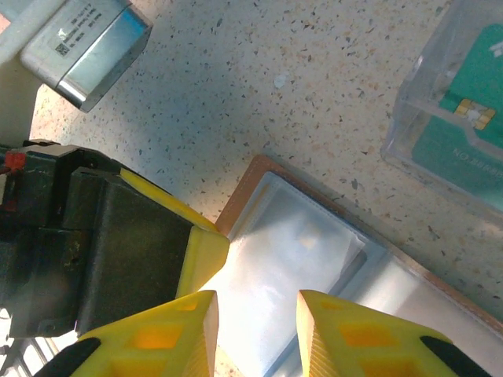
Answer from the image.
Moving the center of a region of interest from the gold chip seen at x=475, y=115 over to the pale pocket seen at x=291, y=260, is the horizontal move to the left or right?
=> left
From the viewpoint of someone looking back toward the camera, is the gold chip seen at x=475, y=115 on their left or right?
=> left
